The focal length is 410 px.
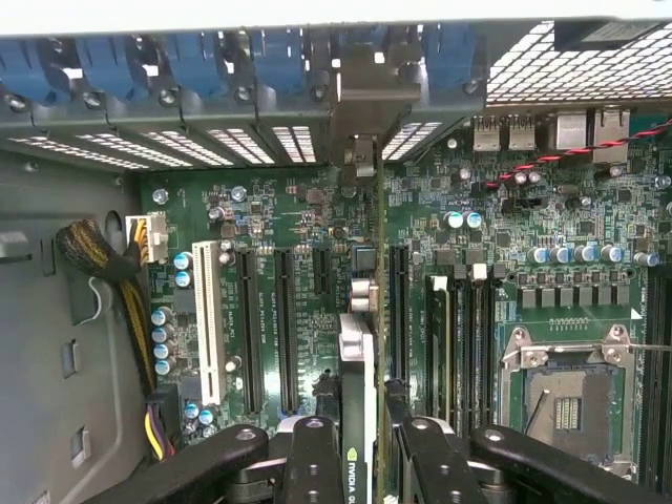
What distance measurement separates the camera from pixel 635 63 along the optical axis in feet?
0.456

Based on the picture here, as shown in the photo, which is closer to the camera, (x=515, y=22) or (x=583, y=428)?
(x=515, y=22)

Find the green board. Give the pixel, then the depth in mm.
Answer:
[263,211], 222 mm

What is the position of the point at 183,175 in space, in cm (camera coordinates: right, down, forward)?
(-8.1, -4.3, 21.9)

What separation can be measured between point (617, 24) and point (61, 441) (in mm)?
218

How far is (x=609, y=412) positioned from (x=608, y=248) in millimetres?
95

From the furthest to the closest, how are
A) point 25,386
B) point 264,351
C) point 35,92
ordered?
1. point 264,351
2. point 25,386
3. point 35,92

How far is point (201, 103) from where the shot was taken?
11.1 cm

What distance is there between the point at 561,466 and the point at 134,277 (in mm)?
191

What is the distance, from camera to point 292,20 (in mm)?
70

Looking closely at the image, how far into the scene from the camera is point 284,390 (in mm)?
228

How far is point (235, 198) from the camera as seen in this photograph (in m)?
0.220

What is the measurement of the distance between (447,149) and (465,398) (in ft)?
0.452

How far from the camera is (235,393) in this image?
230 mm

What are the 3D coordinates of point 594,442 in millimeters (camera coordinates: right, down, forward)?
(149, 107, 235)

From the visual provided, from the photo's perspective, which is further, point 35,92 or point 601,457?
point 601,457

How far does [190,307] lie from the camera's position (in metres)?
0.220

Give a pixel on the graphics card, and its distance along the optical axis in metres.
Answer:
(357,363), 0.131 metres

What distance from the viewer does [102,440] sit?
7.44 inches
